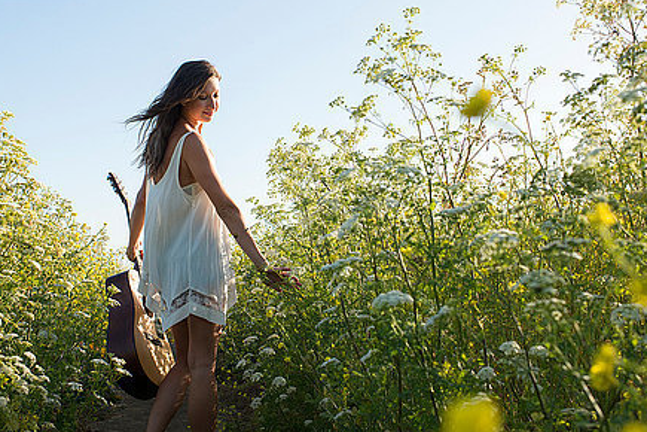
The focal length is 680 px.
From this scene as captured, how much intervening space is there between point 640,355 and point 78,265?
4.45m

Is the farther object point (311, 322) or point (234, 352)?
point (234, 352)

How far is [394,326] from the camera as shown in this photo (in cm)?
229

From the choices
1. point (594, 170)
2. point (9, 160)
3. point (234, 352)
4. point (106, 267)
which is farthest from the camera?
point (106, 267)

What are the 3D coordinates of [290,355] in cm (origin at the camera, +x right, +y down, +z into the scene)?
(-22, 95, 468)

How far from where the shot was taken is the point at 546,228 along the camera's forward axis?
2183mm

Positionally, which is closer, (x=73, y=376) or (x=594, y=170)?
(x=594, y=170)

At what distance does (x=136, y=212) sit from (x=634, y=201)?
2850 millimetres

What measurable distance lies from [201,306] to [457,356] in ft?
4.52

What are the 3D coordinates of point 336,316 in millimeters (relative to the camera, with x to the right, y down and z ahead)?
(60, 457, 3130)

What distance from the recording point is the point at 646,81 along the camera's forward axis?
225 cm

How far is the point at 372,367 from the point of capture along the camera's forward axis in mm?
2877

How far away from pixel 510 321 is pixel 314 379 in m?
1.46

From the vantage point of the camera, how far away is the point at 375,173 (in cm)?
266

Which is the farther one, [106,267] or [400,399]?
[106,267]

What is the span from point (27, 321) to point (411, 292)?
11.2ft

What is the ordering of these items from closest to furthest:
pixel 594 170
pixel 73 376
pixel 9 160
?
1. pixel 594 170
2. pixel 9 160
3. pixel 73 376

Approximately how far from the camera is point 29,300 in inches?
176

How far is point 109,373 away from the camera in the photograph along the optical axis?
5.42m

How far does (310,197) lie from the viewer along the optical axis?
4.11 metres

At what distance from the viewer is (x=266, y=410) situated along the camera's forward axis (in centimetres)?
444

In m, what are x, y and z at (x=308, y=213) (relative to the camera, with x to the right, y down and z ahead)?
(-0.09, -0.01, 4.02)

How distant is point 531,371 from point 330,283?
1150 millimetres
